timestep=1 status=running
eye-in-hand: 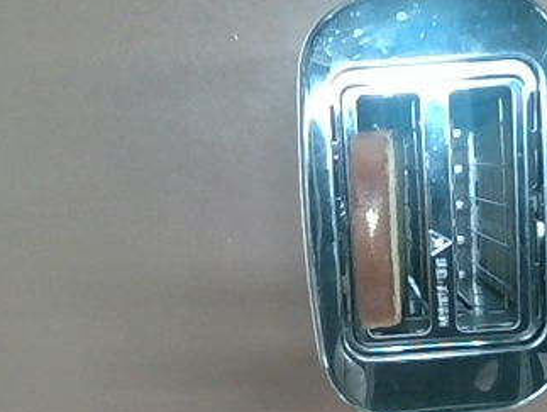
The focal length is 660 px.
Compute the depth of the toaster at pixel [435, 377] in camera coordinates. It's roughly 0.375 meters from the lens.
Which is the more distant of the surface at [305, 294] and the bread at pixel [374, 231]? The farther one is the surface at [305, 294].
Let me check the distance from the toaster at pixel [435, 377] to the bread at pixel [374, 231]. Around 0.112 meters, point to point.
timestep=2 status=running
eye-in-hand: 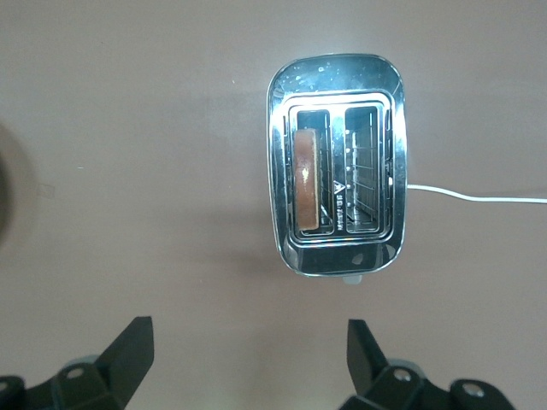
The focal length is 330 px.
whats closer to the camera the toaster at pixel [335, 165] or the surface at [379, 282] the toaster at pixel [335, 165]
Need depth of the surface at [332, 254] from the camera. About 0.383 meters from the camera.
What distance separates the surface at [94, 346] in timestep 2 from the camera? The camera is 0.607 meters from the surface at [94, 346] in timestep 2.
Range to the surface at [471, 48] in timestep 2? Its depth is about 0.521 meters.
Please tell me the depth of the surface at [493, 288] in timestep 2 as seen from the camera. It's roughly 0.588 meters from the lens.
